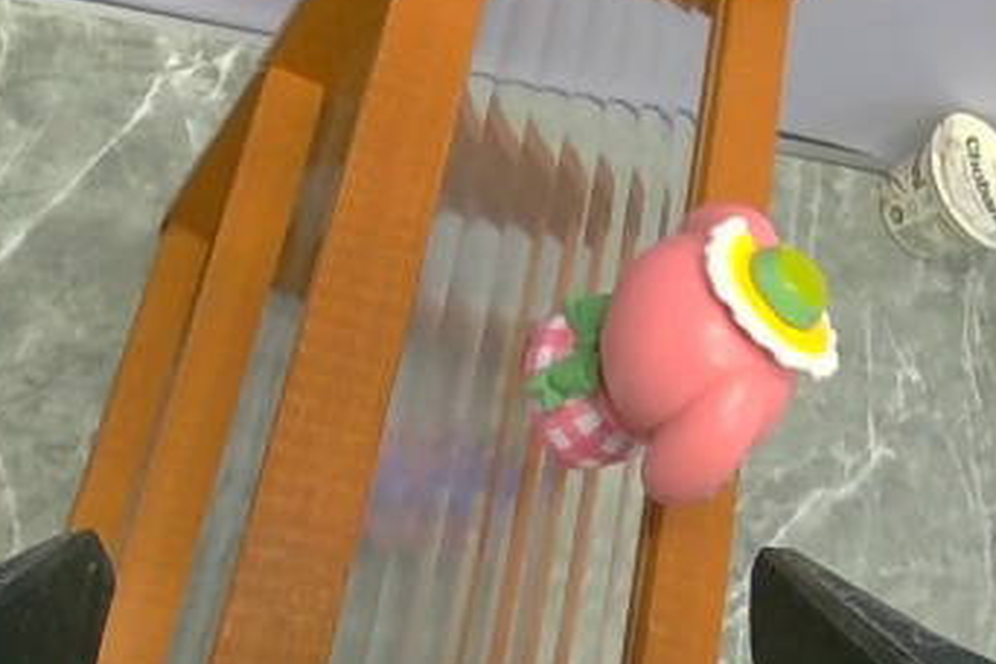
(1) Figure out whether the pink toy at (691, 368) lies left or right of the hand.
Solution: right
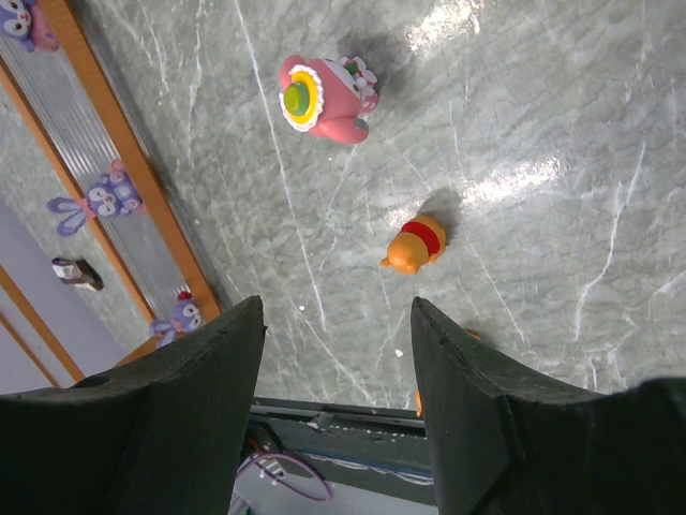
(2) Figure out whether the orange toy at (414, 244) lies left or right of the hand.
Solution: right
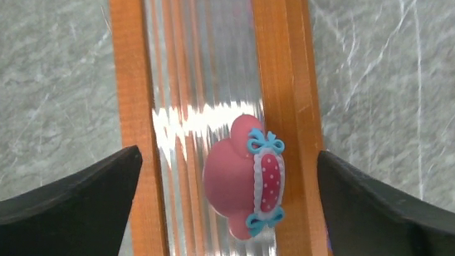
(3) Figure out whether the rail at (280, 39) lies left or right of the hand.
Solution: right
